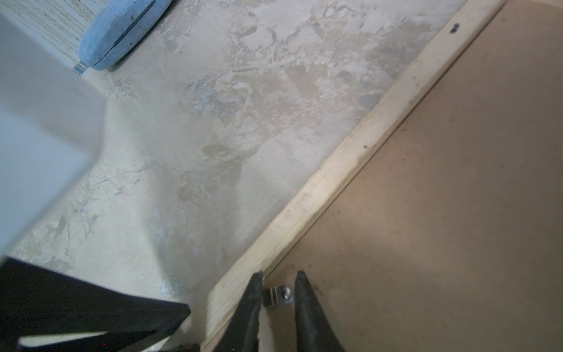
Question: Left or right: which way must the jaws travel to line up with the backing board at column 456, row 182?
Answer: right

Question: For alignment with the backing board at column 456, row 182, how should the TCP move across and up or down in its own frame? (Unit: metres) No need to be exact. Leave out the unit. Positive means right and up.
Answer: 0.08, 0.04

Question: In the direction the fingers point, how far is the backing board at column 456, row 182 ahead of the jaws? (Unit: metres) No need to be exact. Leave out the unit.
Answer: 0.02

